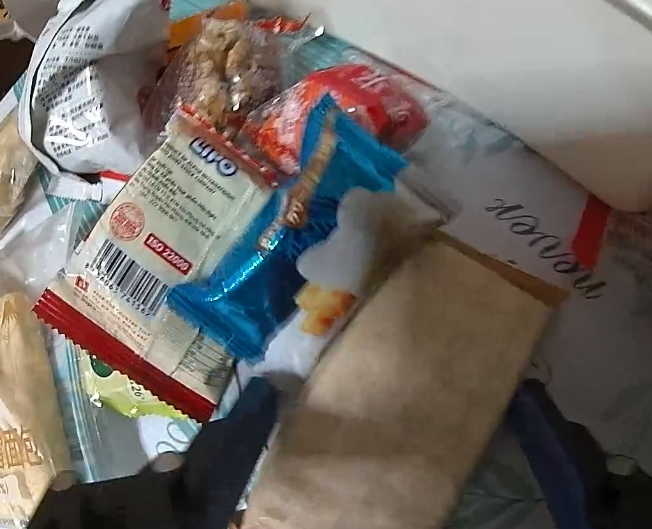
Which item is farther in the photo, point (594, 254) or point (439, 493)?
point (594, 254)

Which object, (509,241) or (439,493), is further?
(509,241)

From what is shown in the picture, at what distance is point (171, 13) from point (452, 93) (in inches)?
7.31

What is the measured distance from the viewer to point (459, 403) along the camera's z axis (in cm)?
10.1

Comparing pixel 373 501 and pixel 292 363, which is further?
pixel 292 363

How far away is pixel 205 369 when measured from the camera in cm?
11.3

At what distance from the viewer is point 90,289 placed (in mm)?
102

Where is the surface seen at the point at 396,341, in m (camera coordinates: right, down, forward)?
(0.020, 0.022, 0.109)

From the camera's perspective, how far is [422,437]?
0.330 feet

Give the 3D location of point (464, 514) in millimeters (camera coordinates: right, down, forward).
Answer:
(42, 81, 102)

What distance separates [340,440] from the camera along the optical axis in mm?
105

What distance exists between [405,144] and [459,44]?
37 millimetres

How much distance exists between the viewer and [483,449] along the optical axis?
0.321 feet

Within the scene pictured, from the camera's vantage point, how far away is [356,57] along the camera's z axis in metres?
0.151

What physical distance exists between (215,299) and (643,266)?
0.149m

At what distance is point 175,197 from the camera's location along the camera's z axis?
0.354 feet

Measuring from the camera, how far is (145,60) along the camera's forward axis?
0.420 feet

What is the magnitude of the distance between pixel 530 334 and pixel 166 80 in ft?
0.515

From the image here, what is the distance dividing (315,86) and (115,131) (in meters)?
0.072

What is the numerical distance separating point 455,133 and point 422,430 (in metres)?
0.107

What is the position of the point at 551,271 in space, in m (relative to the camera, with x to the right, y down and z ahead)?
(0.076, 0.002, 0.119)
